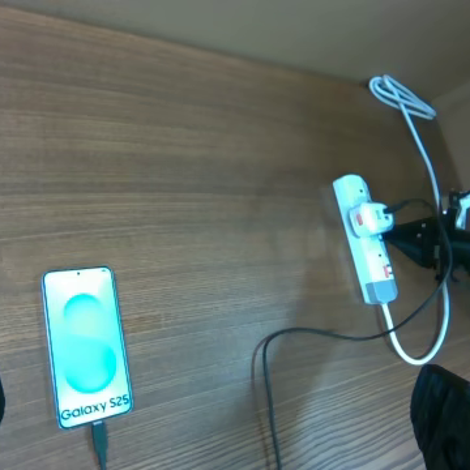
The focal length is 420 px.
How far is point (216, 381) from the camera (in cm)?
47.2
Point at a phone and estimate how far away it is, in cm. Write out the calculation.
Pixel: (86, 346)
Edges: (75, 269), (96, 419)
Size in the image = √((96 - 75)² + (419 - 269)²) = 151 px
Actual size ≈ 14.3 cm
Depth = focal length · actual size / size in the image = 420 · 14.3 / 151 = 39.8 cm
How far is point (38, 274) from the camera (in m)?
0.41
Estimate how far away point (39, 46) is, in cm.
48.5
